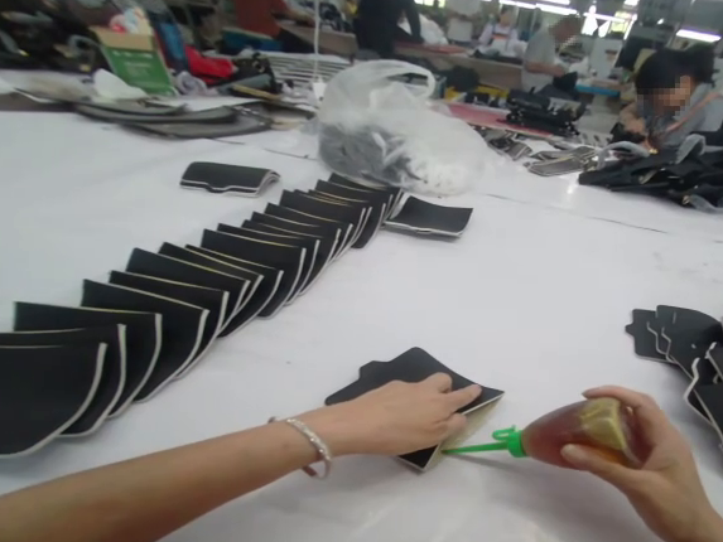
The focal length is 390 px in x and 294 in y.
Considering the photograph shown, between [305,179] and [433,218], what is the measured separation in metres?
0.31

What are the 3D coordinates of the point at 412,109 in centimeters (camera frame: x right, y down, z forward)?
(10.6, -37.3, 81.5)

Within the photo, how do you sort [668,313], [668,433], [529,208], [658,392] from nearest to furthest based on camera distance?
[668,433] → [658,392] → [668,313] → [529,208]

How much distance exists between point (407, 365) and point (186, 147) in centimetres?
87.9

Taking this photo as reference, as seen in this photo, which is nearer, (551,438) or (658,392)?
(551,438)

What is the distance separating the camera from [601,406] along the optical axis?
21.0 centimetres

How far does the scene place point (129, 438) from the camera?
13.02 inches

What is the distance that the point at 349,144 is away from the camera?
35.90 inches

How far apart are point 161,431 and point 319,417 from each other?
169 millimetres

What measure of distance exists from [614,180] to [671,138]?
1.00 m

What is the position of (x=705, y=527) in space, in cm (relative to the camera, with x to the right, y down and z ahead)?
(19.9, 19.8, 15.2)

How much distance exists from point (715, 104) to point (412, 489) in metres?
2.05

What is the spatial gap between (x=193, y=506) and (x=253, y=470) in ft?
0.12

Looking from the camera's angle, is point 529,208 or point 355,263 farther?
point 529,208

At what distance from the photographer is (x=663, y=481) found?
17.3 cm

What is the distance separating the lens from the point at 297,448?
0.720ft

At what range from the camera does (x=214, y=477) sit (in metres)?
0.21

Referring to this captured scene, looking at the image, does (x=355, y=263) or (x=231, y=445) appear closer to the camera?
(x=231, y=445)

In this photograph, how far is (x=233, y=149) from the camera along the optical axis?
3.446ft

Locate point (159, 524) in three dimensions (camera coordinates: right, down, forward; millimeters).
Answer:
(-106, 177, 207)

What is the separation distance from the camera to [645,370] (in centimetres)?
36.9

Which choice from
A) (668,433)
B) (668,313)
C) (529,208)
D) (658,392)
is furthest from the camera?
(529,208)

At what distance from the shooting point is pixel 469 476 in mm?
270
